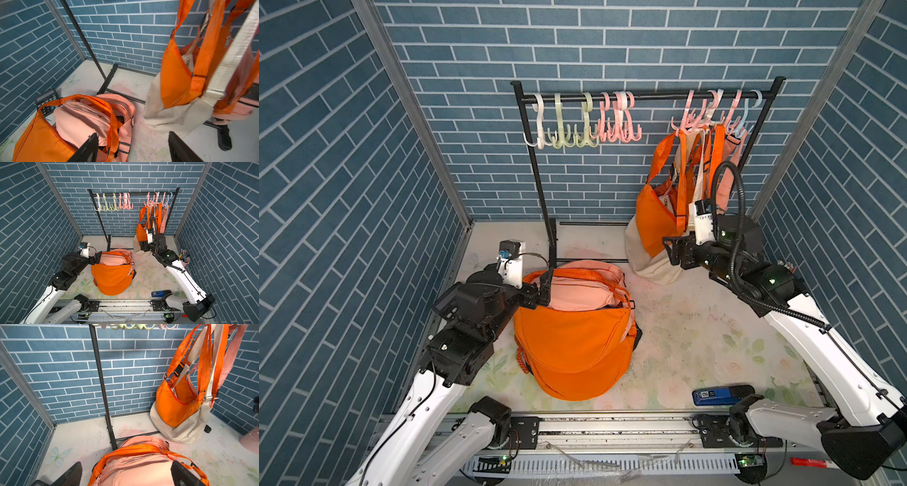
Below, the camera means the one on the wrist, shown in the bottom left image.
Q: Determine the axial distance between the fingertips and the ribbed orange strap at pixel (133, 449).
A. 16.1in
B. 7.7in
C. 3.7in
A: B
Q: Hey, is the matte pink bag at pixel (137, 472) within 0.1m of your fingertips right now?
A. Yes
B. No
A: B
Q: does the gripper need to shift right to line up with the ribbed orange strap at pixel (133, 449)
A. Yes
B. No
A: A
